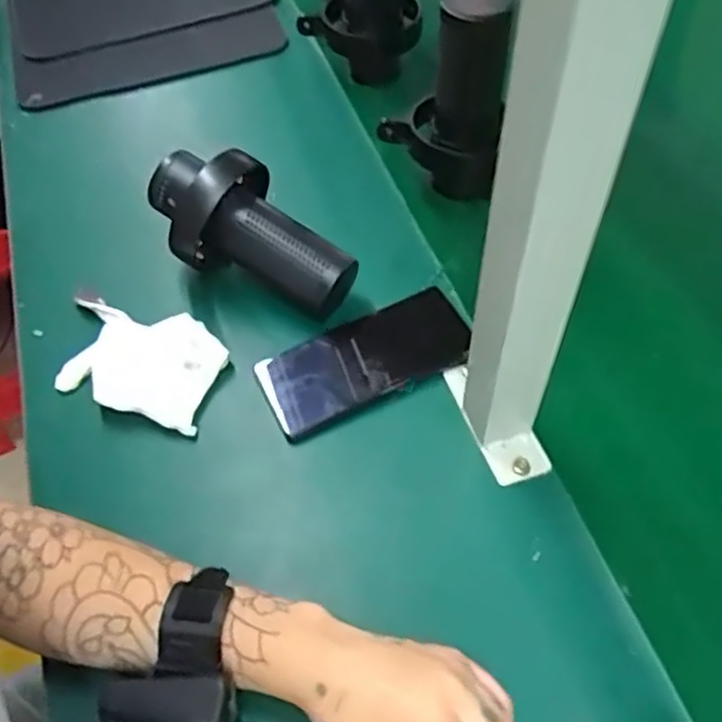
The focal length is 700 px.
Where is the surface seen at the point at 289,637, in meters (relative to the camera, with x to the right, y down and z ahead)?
(-0.039, 0.150, 0.381)

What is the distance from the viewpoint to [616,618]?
42.2 cm

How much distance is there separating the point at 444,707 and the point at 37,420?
14.31 inches

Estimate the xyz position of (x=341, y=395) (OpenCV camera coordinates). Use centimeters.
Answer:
(-1.4, 2.5, 51.9)

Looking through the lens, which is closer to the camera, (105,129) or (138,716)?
(138,716)

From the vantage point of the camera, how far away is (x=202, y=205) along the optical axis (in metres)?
0.54

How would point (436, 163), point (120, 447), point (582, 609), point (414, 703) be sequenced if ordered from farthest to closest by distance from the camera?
point (436, 163) → point (120, 447) → point (582, 609) → point (414, 703)

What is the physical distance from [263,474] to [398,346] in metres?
0.14

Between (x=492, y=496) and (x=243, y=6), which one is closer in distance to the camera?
(x=492, y=496)

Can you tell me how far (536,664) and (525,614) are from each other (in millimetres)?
29

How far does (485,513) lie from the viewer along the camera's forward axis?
471mm

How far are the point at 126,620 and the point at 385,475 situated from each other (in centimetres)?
19.2

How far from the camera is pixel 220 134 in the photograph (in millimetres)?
726

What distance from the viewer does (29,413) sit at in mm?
531

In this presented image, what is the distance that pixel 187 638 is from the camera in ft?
1.25

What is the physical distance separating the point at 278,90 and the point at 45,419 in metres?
0.42

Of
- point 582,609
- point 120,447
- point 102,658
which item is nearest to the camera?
point 102,658

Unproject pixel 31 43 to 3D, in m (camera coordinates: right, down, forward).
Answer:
(-0.358, -0.345, 0.761)

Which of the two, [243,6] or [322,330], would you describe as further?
[243,6]

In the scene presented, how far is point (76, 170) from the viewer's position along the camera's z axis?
68.1 cm

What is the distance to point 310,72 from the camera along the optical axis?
742mm

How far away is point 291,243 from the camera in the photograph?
0.53 metres

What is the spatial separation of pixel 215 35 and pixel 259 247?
0.38 metres
